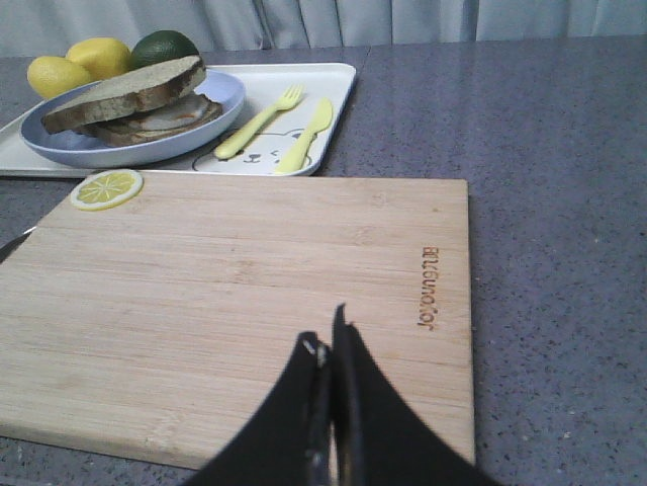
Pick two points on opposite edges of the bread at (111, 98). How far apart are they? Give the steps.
Physical size ≈ 16.1 cm
Endpoints: (42, 118), (205, 72)
Apparent size = √((205 - 42)² + (118 - 72)²) = 169 px
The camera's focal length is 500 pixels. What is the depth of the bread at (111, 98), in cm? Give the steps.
Depth = focal length × physical size / apparent size = 500 × 16.1 / 169 = 47.6 cm
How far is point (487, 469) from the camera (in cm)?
22.8
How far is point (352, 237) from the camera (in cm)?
34.2
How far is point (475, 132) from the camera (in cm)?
47.9
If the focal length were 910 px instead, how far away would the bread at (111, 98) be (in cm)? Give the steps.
Depth = focal length × physical size / apparent size = 910 × 16.1 / 169 = 86.7 cm
